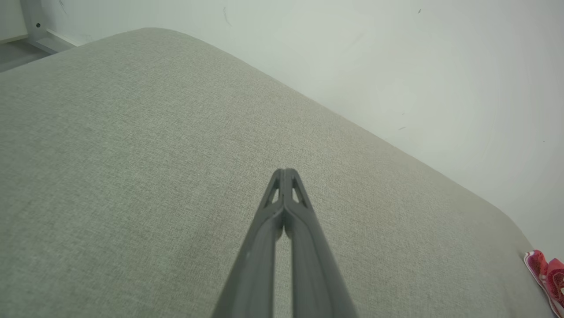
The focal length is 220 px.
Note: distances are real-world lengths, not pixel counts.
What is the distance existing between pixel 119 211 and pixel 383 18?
22.74 inches

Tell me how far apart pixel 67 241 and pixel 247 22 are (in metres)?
0.536

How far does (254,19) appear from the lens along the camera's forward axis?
19.82 inches

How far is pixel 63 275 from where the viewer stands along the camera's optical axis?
11.7 centimetres

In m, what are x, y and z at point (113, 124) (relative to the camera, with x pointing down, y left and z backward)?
(-0.026, 0.155, -0.194)

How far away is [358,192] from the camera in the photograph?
0.888 ft

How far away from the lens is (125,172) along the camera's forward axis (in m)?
0.170

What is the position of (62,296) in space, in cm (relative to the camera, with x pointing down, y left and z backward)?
(8.2, 12.4, -11.2)

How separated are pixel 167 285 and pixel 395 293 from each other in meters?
0.206

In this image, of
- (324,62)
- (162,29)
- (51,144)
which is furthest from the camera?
(324,62)

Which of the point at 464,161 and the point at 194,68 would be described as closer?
the point at 194,68

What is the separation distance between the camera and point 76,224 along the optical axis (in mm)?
135

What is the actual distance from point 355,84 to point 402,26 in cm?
15.9

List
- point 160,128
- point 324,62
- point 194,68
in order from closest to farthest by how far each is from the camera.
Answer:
point 160,128 < point 194,68 < point 324,62

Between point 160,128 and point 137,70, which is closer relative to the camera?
point 160,128

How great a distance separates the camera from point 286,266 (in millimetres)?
176

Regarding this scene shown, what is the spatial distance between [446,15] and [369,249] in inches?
20.75

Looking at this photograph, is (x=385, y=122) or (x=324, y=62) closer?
(x=324, y=62)

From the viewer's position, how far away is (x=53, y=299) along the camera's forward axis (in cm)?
11.0

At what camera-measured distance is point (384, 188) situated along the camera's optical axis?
30.3 cm

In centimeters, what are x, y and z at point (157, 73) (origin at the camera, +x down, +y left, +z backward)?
(-10.1, 15.8, -27.0)

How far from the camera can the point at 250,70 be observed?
1.289 ft

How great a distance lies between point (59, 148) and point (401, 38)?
613mm
